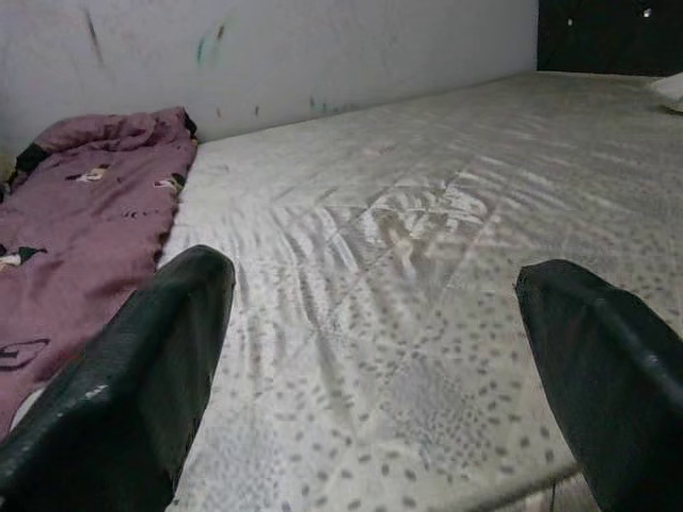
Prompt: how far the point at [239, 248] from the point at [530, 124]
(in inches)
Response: They're about 29.5 inches apart.

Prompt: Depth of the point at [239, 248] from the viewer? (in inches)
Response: It's roughly 25.3 inches from the lens.

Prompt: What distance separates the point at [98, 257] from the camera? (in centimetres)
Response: Somewhere near 63.6 centimetres.

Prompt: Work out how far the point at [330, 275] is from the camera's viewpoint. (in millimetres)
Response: The camera is 525 millimetres from the point at [330, 275].

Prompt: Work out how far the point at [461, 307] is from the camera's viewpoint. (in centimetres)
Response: Approximately 42.7 centimetres.

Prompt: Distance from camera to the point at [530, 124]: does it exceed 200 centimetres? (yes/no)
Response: No.

